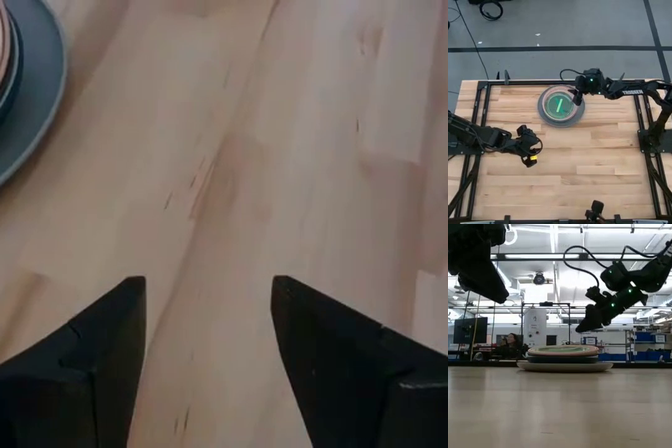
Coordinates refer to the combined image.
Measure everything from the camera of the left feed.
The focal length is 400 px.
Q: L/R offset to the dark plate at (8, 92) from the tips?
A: left: 12.4 centimetres
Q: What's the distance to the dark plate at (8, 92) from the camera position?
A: roughly 26.5 centimetres
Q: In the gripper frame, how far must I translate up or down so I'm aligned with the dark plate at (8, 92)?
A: up: 4.9 centimetres
